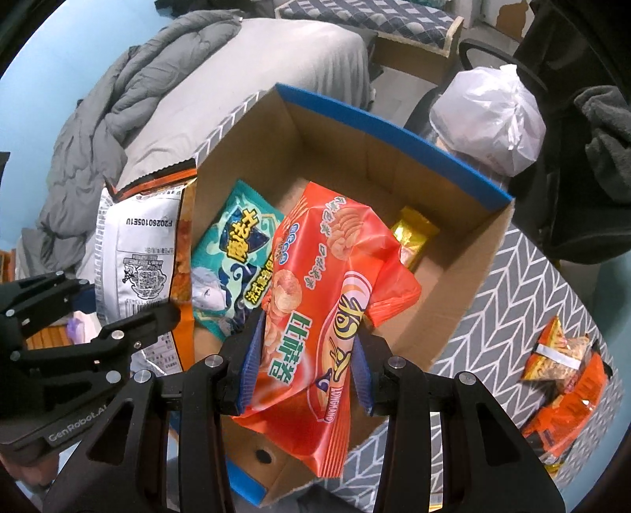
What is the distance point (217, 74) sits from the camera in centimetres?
71.0

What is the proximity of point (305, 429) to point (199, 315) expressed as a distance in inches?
7.34

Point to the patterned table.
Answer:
[513, 307]

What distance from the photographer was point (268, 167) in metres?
0.241

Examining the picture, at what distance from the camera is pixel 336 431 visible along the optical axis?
8.8cm

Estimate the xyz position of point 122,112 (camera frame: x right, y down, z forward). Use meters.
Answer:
(-0.818, -0.634, 0.689)

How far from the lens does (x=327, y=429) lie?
86 millimetres

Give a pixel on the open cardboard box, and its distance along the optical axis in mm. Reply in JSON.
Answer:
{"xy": [394, 134], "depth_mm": 144}

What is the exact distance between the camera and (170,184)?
10.3 cm

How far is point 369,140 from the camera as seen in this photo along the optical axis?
172mm

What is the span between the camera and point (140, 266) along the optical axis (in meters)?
0.102

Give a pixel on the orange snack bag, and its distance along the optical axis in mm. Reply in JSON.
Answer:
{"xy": [327, 300], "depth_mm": 103}

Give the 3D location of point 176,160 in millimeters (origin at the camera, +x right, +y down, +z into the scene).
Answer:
(-423, -310, 656)

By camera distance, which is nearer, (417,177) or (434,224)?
(417,177)

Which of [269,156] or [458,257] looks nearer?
[458,257]

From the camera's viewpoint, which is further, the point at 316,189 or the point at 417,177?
the point at 417,177

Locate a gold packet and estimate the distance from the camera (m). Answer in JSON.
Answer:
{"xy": [414, 233], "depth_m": 0.198}

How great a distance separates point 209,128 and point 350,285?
2.487ft

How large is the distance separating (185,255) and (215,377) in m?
0.072

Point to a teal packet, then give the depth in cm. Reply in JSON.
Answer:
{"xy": [233, 260], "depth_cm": 22.7}

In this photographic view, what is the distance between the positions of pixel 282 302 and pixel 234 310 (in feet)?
0.492

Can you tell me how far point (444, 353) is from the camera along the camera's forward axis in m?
0.194
